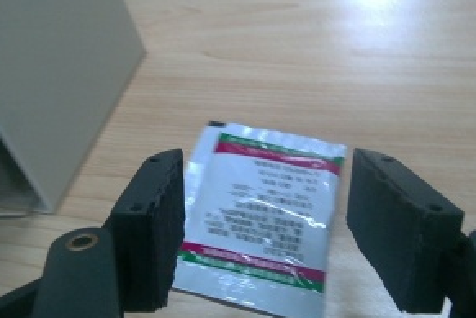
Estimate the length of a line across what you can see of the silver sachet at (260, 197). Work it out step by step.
Real size ≈ 8.1 cm
Edges: (245, 307), (270, 130)
Size in the image = √((270 − 245)² + (307 − 130)²) = 179 px
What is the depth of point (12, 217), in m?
0.166
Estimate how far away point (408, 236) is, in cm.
6.9
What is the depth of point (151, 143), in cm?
19.2
